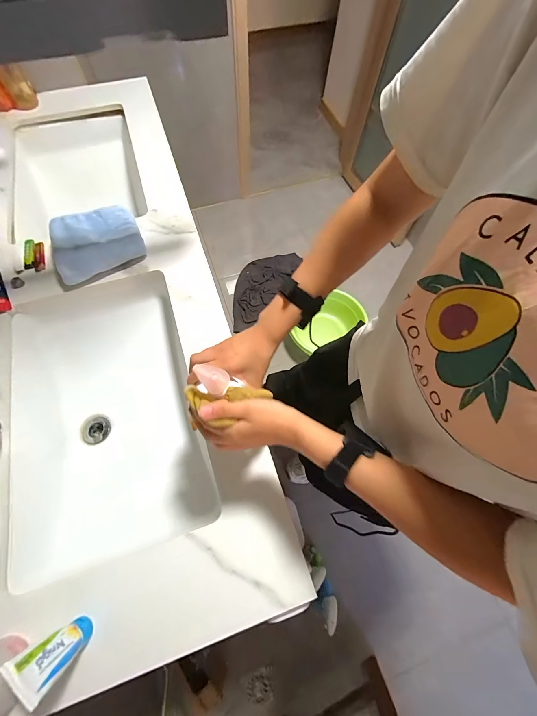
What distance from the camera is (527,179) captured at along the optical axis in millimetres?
173

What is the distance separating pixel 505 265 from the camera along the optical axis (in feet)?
0.610

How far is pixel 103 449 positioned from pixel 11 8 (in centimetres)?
71.0

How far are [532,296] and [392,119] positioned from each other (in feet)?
0.634

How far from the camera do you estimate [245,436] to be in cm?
35.0

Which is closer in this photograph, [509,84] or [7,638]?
[509,84]

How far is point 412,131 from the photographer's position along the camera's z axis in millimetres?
248

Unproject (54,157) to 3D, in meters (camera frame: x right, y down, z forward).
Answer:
(-0.800, -0.749, 1.058)

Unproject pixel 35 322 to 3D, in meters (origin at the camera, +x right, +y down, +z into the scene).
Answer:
(-0.542, -0.083, 0.661)

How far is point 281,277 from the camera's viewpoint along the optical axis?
1692 mm

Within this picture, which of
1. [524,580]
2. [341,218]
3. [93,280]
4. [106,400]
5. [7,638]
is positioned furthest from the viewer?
[106,400]

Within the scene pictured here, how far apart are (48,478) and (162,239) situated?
0.596 m

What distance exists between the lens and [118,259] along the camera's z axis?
0.646m

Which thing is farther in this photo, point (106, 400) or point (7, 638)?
point (106, 400)

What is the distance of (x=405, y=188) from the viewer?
0.325 meters

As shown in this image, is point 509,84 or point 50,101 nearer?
point 509,84

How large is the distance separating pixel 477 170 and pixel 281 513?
0.484 meters

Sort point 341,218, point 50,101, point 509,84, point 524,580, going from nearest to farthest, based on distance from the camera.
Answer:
point 509,84 < point 524,580 < point 341,218 < point 50,101

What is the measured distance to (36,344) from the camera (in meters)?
0.677

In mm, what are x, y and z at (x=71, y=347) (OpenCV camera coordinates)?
(-481, -26, 697)

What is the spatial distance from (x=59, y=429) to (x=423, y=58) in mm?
857

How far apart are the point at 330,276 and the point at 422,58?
0.663 feet

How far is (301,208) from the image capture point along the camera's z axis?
1986mm
